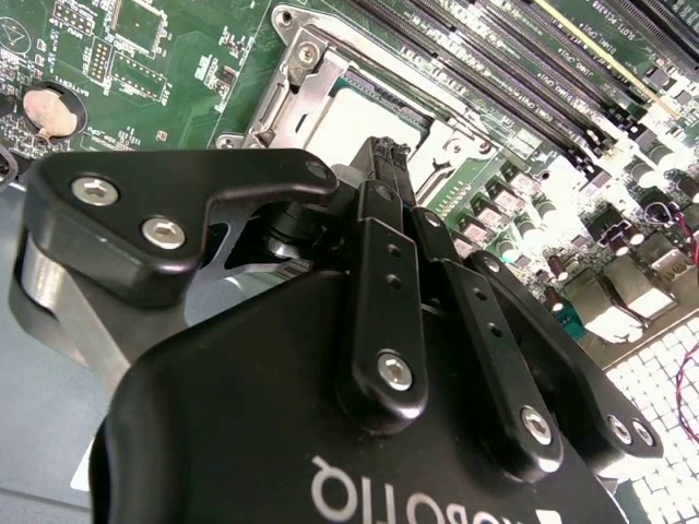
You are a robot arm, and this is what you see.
1. the depth at the surface at x=352, y=366?
(1) 3.4 centimeters
(2) 6.8 centimeters
2
2. Depth of the surface at x=588, y=296 from the viewer?
(1) 21.9 centimeters
(2) 33.3 centimeters
(3) 50.6 centimeters
(4) 76.8 centimeters
1
3. Which one is deeper in the image, the surface at x=212, y=217 or the surface at x=371, y=190?
(1) the surface at x=212, y=217
(2) the surface at x=371, y=190
2
4. By how much does the camera's distance to the surface at x=659, y=205 exceed its distance to the surface at x=234, y=47?
(1) 7.6 centimeters
(2) 4.3 centimeters
(3) 2.5 centimeters
3
5. Check: the surface at x=21, y=168 nearer than 28 centimeters to camera?
(1) No
(2) Yes
2
6. If you stretched a string from the surface at x=21, y=168 straight to the surface at x=659, y=205, how long would it be?
(1) 4.0 centimeters
(2) 14.8 centimeters
(3) 7.7 centimeters
(4) 28.3 centimeters
4
